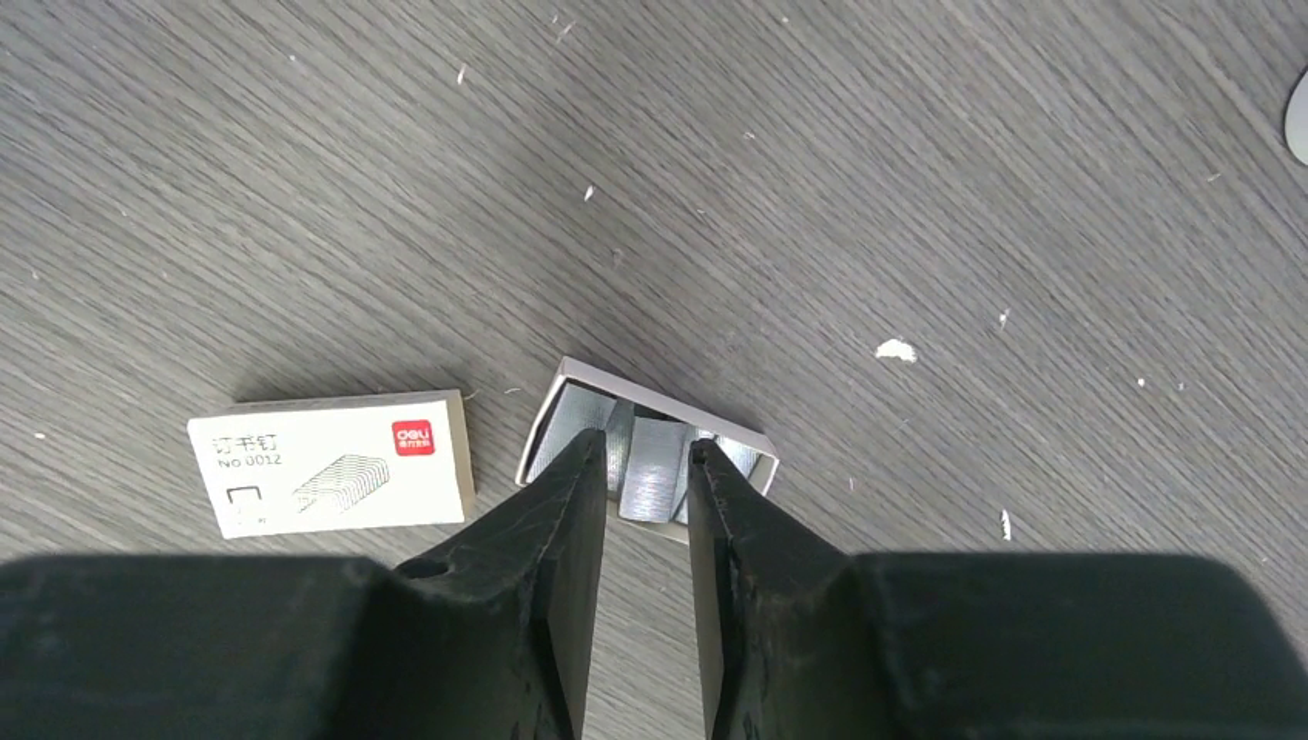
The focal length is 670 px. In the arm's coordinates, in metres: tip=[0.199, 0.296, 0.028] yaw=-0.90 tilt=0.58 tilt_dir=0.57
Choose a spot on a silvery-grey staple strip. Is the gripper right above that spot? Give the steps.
Silvery-grey staple strip: at (647, 501)
Where the gripper would land: (642, 433)
Error right in the image: about 0.001 m
Error up in the image: about -0.018 m
Image right, in the arm's axes = (cos(yaw), sin(yaw)) = (cos(-0.90), sin(-0.90)) = (0.622, -0.783)
Image up, in the arm's axes = (-sin(yaw), cos(yaw)) = (0.783, 0.622)
Move = error right * image right + error up * image up = 0.001 * (0.622, -0.783) + (-0.018) * (0.783, 0.622) = (-0.013, -0.012) m
New position = tip + move = (0.199, 0.296) + (-0.013, -0.012) = (0.186, 0.284) m
Length of the move = sqrt((-0.013)^2 + (-0.012)^2) = 0.018 m
Lined up (within 0.02 m)? 0.018 < 0.02, so yes
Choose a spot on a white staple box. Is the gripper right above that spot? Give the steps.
White staple box: at (324, 463)
Where the gripper would land: (642, 433)
Error right in the image: about -0.071 m
Error up in the image: about -0.002 m
Image right, in the arm's axes = (cos(yaw), sin(yaw)) = (cos(-0.90), sin(-0.90)) = (0.622, -0.783)
Image up, in the arm's axes = (-sin(yaw), cos(yaw)) = (0.783, 0.622)
Move = error right * image right + error up * image up = -0.071 * (0.622, -0.783) + (-0.002) * (0.783, 0.622) = (-0.046, 0.054) m
New position = tip + move = (0.199, 0.296) + (-0.046, 0.054) = (0.153, 0.350) m
Length of the move = sqrt((-0.046)^2 + 0.054^2) = 0.071 m
Lined up (within 0.02 m)? 0.071 >= 0.02, so no
